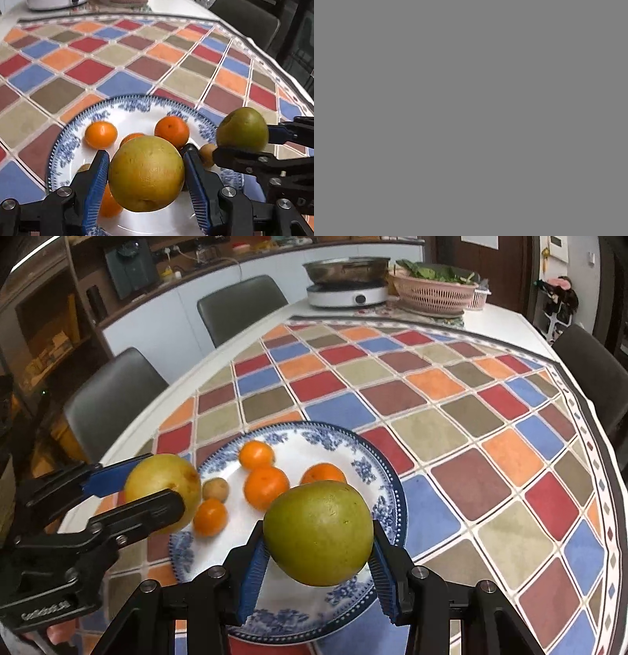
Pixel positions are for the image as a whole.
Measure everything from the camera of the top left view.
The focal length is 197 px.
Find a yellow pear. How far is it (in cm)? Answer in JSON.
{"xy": [146, 172], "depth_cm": 10.1}
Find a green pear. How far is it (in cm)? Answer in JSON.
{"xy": [242, 129], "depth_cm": 14.0}
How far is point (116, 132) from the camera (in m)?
0.222
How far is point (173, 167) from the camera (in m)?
0.107
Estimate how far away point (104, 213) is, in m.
0.155
